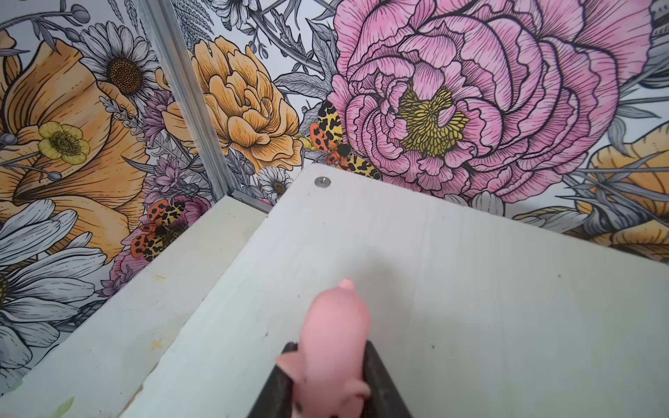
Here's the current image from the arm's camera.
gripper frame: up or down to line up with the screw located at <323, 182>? up
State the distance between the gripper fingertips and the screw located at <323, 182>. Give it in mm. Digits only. 112
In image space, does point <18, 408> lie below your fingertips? yes
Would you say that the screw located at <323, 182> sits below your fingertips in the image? no
